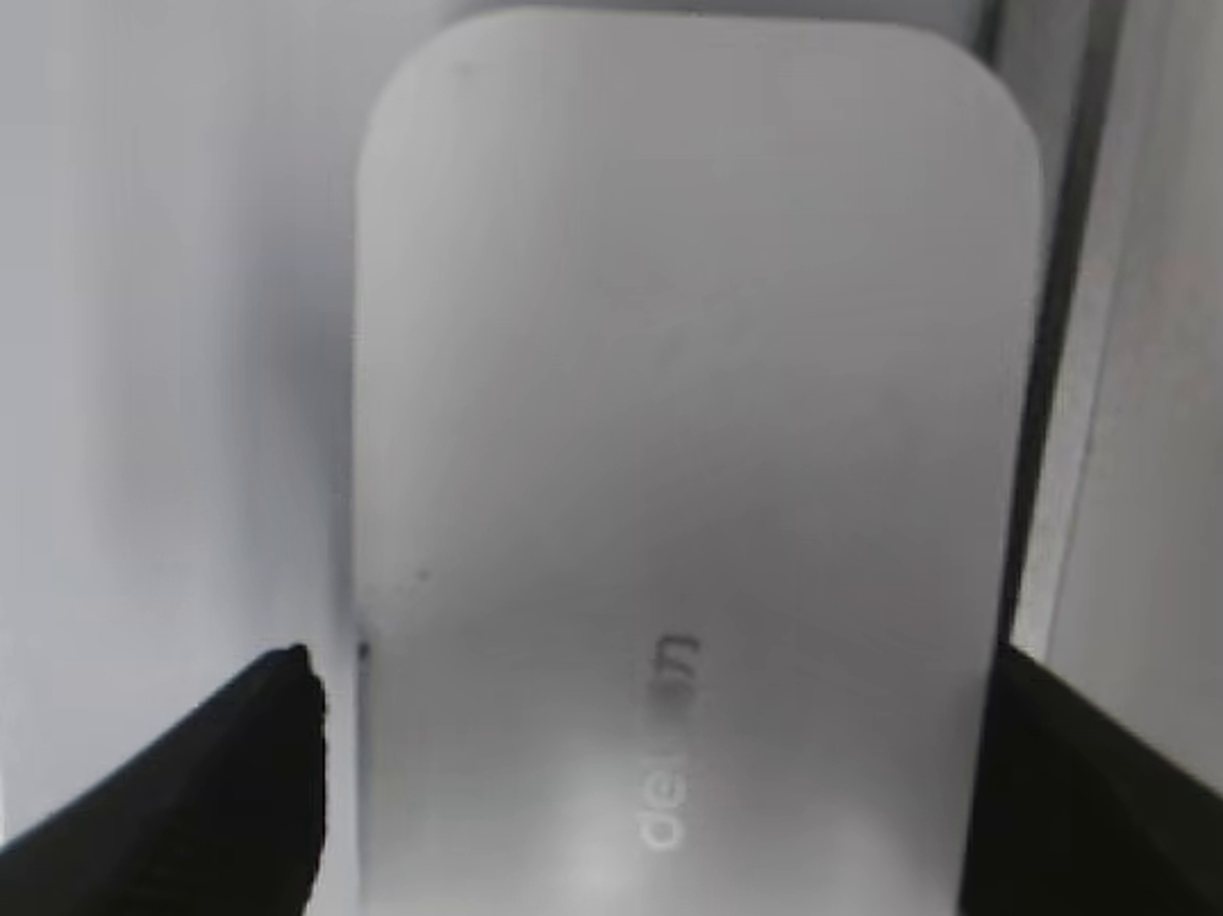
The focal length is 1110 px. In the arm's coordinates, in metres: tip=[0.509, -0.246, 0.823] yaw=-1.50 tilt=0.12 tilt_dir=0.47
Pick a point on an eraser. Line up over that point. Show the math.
Eraser: at (692, 551)
Where the gripper would land: (628, 717)
Offset right in the image ≈ 0.007 m
Offset up in the image ≈ 0.022 m
Image right, in the arm's axes = (cos(yaw), sin(yaw)) = (cos(-1.50), sin(-1.50)) = (0.071, -0.997)
Image up, in the arm's axes = (-sin(yaw), cos(yaw)) = (0.997, 0.071)
Move = offset right × image right + offset up × image up = 0.007 × (0.071, -0.997) + 0.022 × (0.997, 0.071) = (0.022, -0.005) m
Target = tip + move = (0.509, -0.246) + (0.022, -0.005) = (0.531, -0.251) m
Length of the move = √(0.022² + (-0.005)²) = 0.023 m
Lined up to begin with (within 0.02 m)? 0.023 ≥ 0.02, so no
